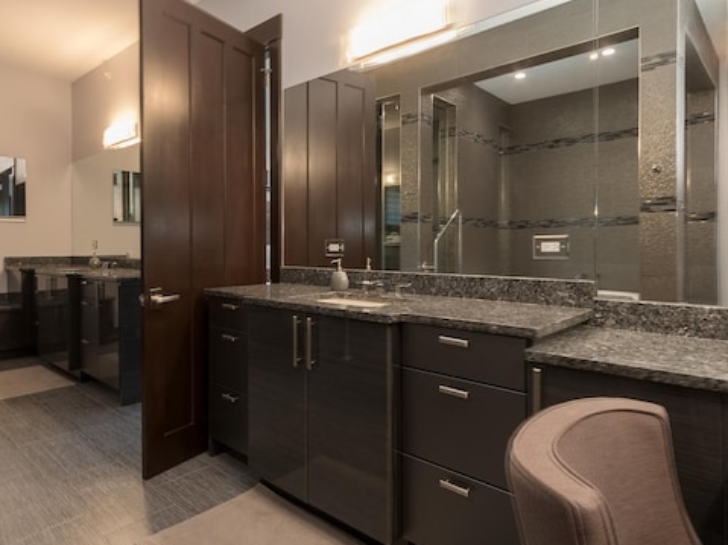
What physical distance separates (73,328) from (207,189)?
7.36ft

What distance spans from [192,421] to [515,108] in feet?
7.41

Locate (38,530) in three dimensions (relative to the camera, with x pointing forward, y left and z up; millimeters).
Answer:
(1804, 1334, -1056)

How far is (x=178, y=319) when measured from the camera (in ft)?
7.70

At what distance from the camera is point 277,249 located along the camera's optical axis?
2.83m

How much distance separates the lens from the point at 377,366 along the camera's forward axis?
160cm

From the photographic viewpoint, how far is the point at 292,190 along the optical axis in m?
2.75

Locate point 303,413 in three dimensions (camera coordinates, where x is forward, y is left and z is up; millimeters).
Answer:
(1858, 255, -583)

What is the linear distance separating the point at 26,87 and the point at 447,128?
5131 mm

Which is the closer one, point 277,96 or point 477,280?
point 477,280

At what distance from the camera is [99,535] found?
1790 millimetres

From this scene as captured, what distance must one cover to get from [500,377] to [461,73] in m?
1.39

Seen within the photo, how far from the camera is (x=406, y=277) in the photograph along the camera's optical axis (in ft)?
7.33

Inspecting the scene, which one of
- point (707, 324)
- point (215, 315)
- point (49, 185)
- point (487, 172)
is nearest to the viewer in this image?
point (707, 324)

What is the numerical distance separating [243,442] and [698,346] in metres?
1.95

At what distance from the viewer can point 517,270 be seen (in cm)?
189

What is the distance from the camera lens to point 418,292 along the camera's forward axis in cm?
218

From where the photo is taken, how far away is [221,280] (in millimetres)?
2585

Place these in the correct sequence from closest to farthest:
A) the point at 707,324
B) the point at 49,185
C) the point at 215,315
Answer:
the point at 707,324, the point at 215,315, the point at 49,185

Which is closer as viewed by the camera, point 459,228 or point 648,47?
point 648,47

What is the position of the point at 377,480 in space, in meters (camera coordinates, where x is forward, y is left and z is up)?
(1.62, -0.05, -0.74)

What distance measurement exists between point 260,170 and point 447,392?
1923 mm

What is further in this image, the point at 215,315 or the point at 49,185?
the point at 49,185
